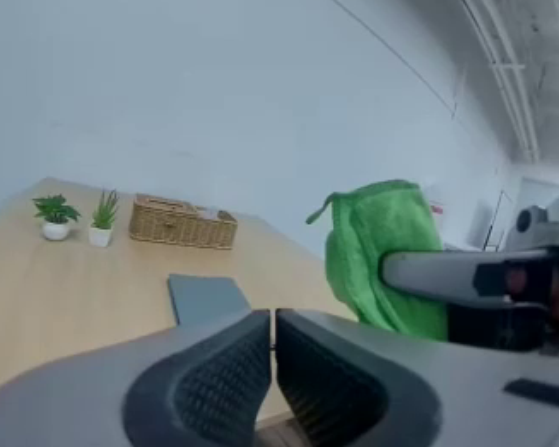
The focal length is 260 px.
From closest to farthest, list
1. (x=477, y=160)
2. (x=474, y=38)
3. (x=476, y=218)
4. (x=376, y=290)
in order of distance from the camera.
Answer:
(x=376, y=290) → (x=474, y=38) → (x=477, y=160) → (x=476, y=218)

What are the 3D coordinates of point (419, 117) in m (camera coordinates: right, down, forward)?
(1.247, -0.892, 1.972)

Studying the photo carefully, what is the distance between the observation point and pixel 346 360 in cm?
7.5

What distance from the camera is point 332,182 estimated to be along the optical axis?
1.624 m

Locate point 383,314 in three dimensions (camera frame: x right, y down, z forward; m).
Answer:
(0.068, 0.061, 0.164)

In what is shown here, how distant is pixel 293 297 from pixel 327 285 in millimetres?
171

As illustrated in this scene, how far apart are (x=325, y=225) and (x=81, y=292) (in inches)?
58.25

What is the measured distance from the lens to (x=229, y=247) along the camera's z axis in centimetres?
79.4

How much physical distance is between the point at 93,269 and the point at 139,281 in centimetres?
9.4

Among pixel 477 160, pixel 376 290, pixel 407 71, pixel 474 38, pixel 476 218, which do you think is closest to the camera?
pixel 376 290

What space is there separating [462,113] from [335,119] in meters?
2.045

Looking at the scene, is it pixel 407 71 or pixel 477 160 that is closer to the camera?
pixel 407 71

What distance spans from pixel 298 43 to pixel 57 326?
1.525 metres

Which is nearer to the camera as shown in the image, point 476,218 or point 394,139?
point 394,139

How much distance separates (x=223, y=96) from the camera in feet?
3.632

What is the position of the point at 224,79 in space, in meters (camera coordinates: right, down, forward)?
(-0.261, -0.682, 1.081)

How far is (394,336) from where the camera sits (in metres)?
0.082

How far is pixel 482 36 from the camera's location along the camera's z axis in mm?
1624

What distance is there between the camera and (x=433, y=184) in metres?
2.354

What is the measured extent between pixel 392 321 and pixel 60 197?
0.662 meters

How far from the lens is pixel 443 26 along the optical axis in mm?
1851

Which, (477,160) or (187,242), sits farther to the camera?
(477,160)

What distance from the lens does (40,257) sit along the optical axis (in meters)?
0.382
